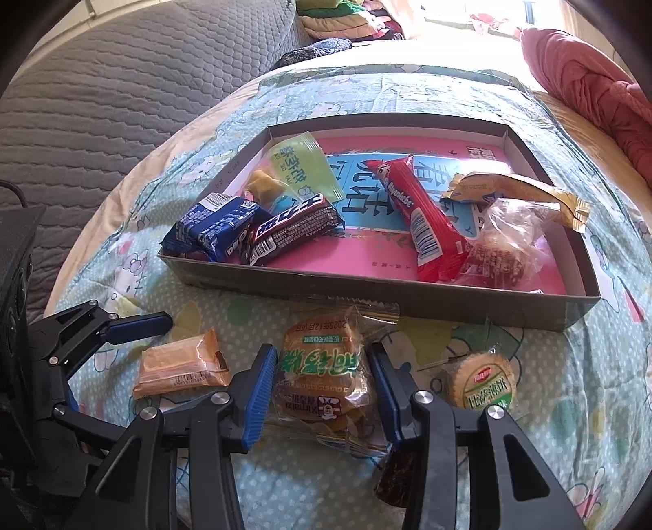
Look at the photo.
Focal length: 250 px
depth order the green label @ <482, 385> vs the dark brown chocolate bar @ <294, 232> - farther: the dark brown chocolate bar
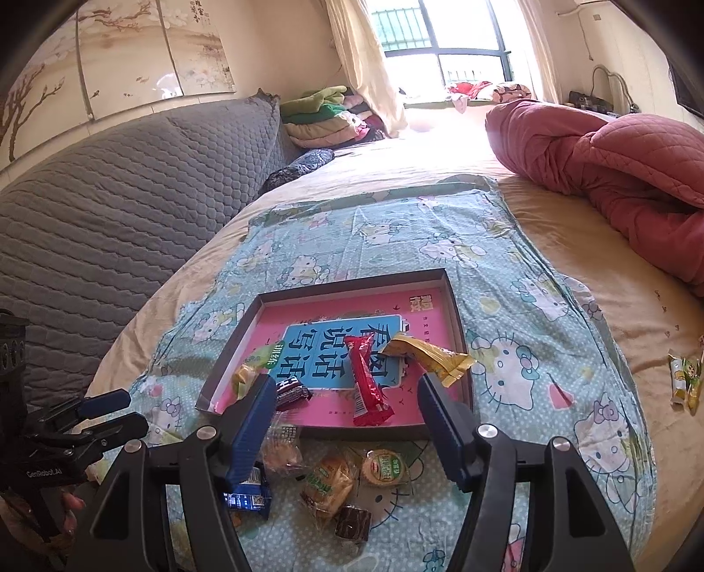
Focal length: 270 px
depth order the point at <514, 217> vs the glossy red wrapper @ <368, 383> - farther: the point at <514, 217>
